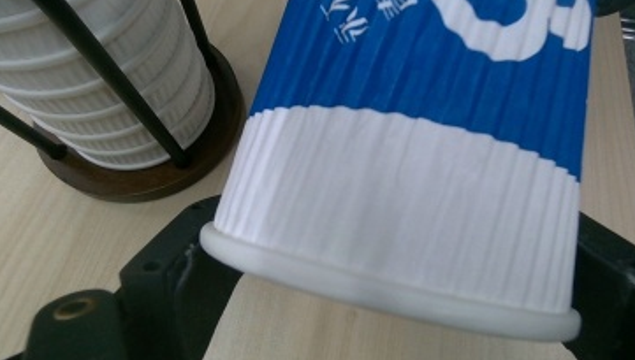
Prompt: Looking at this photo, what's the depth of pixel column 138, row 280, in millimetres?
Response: 66mm

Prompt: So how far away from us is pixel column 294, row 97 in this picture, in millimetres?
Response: 64mm

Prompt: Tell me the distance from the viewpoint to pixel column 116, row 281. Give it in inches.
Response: 7.2in

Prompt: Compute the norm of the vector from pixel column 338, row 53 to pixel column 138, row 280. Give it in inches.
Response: 2.0in

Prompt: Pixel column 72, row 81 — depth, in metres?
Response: 0.136m

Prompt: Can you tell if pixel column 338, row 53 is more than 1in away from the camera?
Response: Yes

